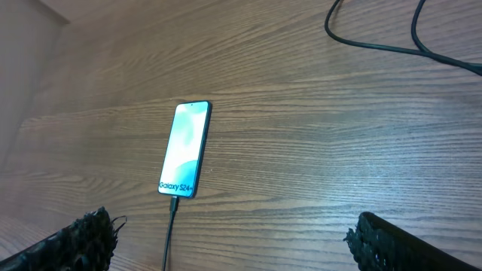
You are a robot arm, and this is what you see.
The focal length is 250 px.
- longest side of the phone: 0.158 m
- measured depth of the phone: 0.395 m
